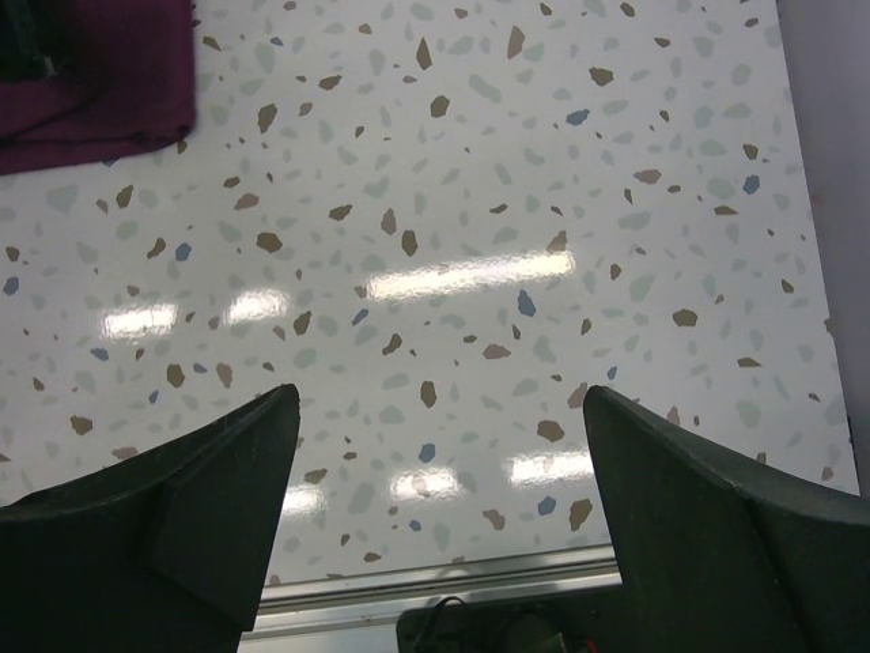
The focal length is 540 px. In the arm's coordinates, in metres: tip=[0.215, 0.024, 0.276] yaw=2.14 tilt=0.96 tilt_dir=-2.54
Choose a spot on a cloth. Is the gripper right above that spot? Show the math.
Cloth: pixel (123, 102)
Spot straight below the gripper: (459, 387)
Error right in the image ≈ -0.269 m
Error up in the image ≈ 0.225 m
Image right, in the arm's axes = (cos(yaw), sin(yaw)) = (cos(2.14), sin(2.14)) = (-0.539, 0.842)
Image up, in the arm's axes = (-sin(yaw), cos(yaw)) = (-0.842, -0.539)
Move = error right * image right + error up * image up = -0.269 * (-0.539, 0.842) + 0.225 * (-0.842, -0.539) = (-0.044, -0.348) m
Target = tip + move = (0.215, 0.024) + (-0.044, -0.348) = (0.171, -0.324) m
Length of the move = sqrt((-0.044)^2 + (-0.348)^2) = 0.351 m
Lined up (within 0.02 m)? 0.351 >= 0.02, so no
